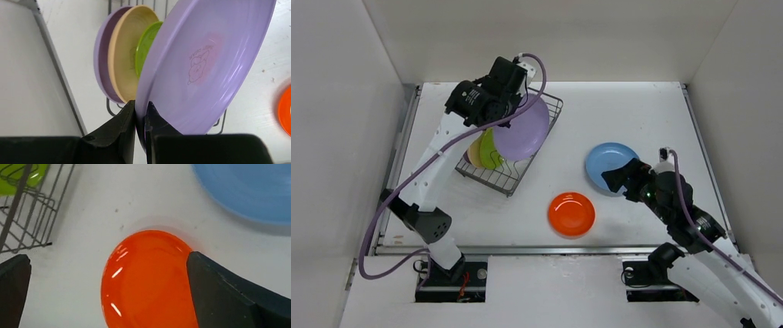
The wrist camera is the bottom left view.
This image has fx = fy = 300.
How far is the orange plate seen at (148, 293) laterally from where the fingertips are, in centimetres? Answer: 4.2 centimetres to the right
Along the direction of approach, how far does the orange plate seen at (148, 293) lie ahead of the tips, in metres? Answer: 0.081 metres
